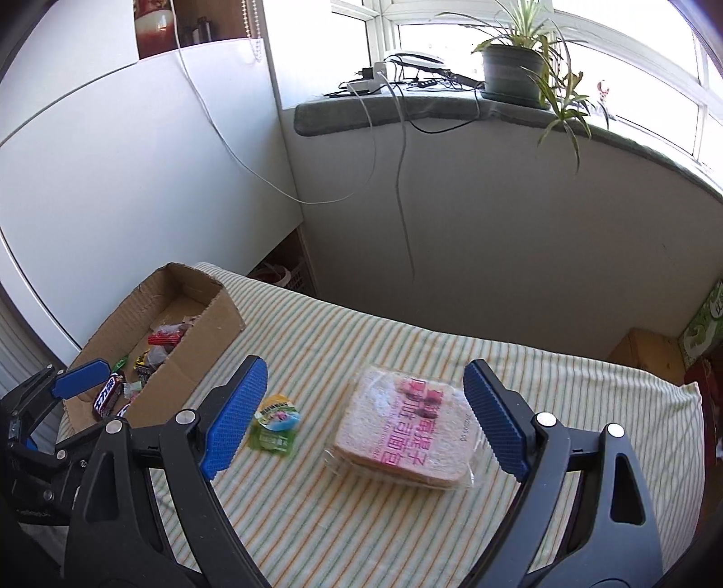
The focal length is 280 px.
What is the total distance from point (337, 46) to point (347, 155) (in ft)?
1.522

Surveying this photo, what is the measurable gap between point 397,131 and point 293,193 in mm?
337

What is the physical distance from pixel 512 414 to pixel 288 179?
705mm

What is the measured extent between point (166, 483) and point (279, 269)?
2.212 feet

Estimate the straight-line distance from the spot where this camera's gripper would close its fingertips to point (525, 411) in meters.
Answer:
0.077

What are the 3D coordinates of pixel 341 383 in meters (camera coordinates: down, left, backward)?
(0.092, 0.021, -0.251)

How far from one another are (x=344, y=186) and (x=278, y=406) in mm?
516

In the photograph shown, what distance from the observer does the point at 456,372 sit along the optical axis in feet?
0.798

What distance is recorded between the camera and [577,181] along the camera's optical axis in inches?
14.48

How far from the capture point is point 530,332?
0.614 metres

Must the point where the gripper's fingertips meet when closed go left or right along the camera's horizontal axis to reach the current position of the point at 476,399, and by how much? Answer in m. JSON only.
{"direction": "right", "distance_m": 0.042}

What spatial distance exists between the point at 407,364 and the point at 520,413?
190 mm

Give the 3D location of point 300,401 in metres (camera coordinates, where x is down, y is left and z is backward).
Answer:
(0.108, 0.059, -0.240)

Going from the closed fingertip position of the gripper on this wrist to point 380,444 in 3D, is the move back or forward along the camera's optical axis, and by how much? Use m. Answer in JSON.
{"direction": "forward", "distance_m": 0.042}

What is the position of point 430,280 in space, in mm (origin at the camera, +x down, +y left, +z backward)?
(-14, -165, -671)

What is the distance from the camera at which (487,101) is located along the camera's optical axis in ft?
1.214

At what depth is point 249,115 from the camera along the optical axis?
48.3cm

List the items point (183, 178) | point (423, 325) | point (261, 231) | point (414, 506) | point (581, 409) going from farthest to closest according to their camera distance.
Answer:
point (423, 325), point (261, 231), point (183, 178), point (581, 409), point (414, 506)

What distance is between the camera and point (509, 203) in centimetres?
46.2

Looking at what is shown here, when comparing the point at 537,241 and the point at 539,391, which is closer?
the point at 539,391

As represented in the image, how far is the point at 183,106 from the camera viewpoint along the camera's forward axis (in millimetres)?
340

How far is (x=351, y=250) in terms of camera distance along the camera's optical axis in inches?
28.99

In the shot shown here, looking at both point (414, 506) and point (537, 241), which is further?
point (537, 241)

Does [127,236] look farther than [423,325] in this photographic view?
No

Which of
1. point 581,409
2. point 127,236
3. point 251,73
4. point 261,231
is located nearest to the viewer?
point 581,409

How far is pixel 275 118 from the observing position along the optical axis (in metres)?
0.552

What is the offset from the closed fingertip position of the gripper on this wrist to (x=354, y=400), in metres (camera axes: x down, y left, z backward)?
(0.052, 0.008, -0.075)
